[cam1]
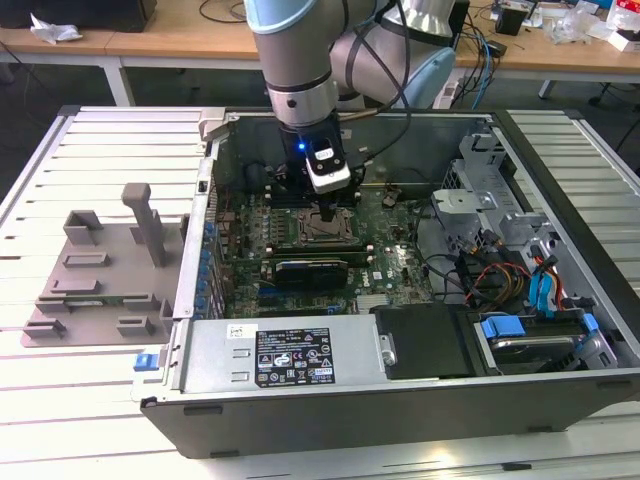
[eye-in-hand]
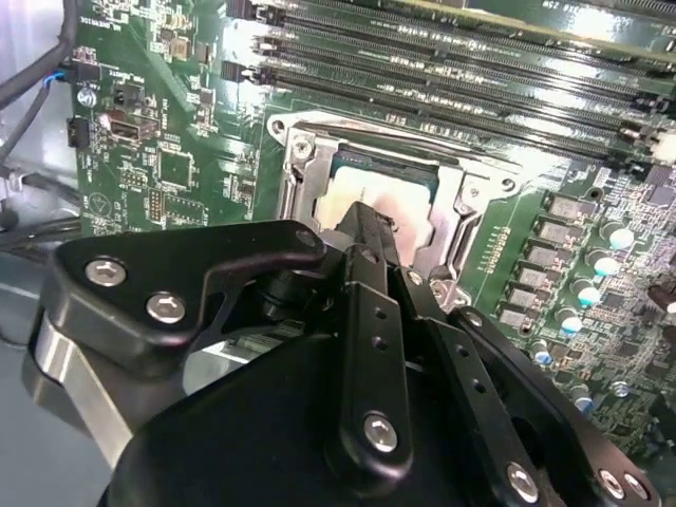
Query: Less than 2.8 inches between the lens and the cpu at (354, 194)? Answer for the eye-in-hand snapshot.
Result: no
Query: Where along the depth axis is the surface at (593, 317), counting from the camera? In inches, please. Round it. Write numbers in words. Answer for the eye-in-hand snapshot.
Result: seven inches
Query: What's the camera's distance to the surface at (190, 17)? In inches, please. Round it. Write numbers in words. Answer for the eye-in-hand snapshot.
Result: six inches
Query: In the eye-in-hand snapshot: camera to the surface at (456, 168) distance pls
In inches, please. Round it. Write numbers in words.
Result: six inches
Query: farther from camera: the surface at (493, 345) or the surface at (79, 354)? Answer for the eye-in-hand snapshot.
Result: the surface at (493, 345)
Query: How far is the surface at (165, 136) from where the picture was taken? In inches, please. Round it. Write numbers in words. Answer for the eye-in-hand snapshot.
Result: seven inches
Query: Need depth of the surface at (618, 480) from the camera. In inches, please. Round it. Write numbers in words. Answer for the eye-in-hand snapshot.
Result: three inches
